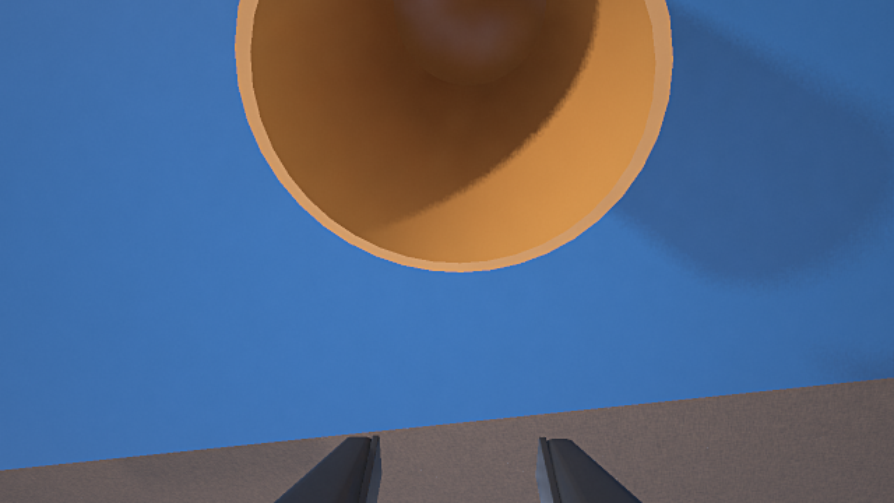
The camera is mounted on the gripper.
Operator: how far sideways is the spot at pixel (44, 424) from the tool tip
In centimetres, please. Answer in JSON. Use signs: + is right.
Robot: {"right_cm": -32.3}
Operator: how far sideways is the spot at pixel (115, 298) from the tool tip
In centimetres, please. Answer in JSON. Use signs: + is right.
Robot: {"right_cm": -20.0}
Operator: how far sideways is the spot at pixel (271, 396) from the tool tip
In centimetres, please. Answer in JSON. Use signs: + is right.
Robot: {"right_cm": -12.6}
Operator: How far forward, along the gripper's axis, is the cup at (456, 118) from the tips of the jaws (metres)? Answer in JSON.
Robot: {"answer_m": 0.107}
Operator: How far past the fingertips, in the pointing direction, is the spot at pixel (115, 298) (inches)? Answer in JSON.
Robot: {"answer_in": 7.2}
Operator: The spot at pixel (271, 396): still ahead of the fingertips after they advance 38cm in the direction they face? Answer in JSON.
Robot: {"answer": false}
